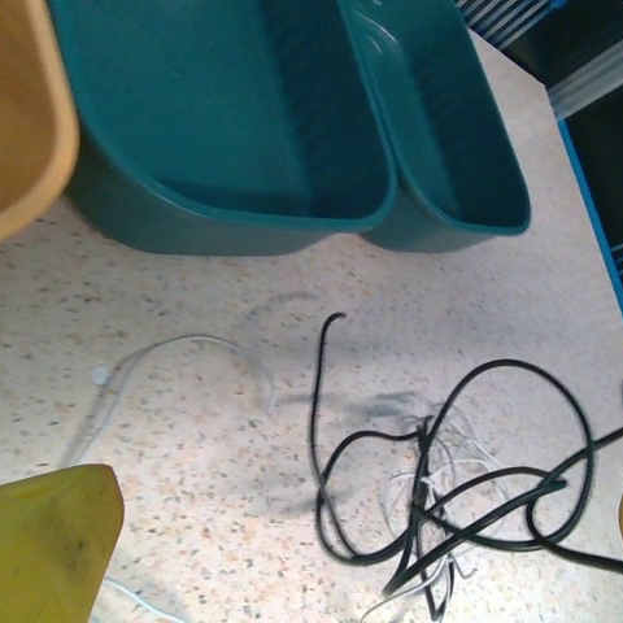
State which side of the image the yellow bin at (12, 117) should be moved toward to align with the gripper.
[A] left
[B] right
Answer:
B
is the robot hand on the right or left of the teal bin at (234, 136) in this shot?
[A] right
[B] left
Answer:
A
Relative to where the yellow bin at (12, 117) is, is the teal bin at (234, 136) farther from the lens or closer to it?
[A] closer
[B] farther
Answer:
B
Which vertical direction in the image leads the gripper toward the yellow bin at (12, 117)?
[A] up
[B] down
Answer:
A
